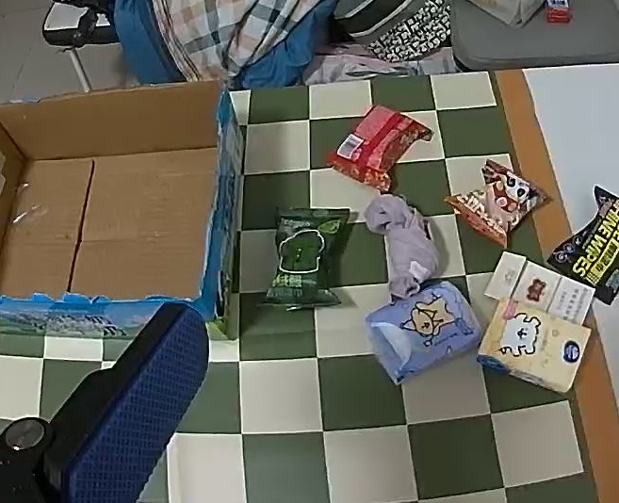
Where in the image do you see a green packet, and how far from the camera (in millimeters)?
[304,258], 568 millimeters

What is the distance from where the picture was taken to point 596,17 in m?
1.087

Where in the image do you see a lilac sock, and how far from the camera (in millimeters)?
(408, 242), 564 millimeters

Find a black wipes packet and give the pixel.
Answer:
(603, 242)

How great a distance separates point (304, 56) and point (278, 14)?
10.8 cm

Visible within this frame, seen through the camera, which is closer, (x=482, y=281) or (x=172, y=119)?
(x=482, y=281)

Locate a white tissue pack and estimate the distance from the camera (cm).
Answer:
[535, 343], 49.3 cm

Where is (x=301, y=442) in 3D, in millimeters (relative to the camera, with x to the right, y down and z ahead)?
(-14, 180, 531)

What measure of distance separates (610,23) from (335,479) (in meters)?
1.105

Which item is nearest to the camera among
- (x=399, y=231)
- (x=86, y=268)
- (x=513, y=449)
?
(x=513, y=449)

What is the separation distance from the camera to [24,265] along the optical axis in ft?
2.126

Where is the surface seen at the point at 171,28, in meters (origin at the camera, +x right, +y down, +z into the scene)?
(-0.322, -0.471, 1.198)

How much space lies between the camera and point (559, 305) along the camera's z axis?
53.9 centimetres

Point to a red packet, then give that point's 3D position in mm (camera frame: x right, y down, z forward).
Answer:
(380,142), at (78, -120, 633)

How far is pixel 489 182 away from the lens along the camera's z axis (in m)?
0.583

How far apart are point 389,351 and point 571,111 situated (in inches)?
15.10

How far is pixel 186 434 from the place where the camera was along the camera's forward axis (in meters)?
0.547

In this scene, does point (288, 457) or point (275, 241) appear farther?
point (275, 241)

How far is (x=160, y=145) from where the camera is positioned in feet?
2.253

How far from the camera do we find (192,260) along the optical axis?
24.56 inches

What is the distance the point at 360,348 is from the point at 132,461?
0.481m

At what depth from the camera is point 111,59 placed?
5.933 ft

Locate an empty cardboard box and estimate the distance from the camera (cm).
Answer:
(88, 219), 66.7 cm
